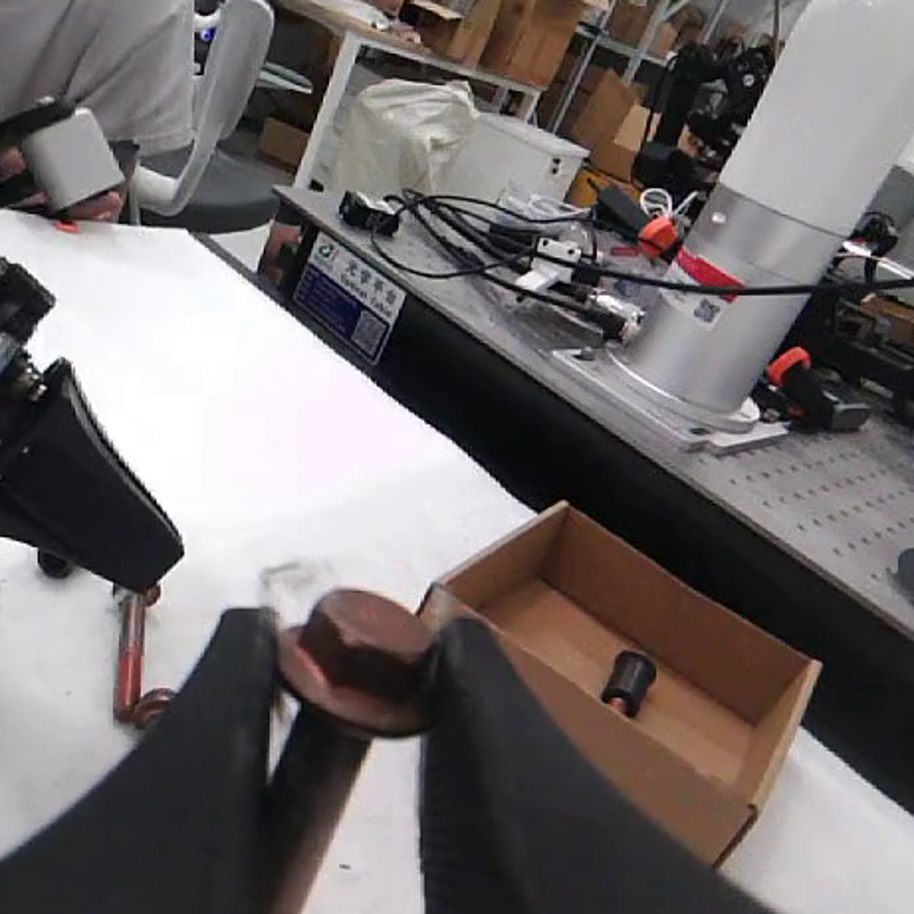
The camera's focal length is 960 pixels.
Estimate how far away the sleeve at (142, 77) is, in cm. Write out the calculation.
Actual span ≈ 12.3 cm
Edges: (74, 77), (193, 77)
Span in the image = 193 - 74 = 119 px
Distance = focal length * actual span / span in the image = 960 * 12.3 / 119 = 99.2 cm
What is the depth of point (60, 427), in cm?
29.0
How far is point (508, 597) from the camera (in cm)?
51.4
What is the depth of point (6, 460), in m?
0.284
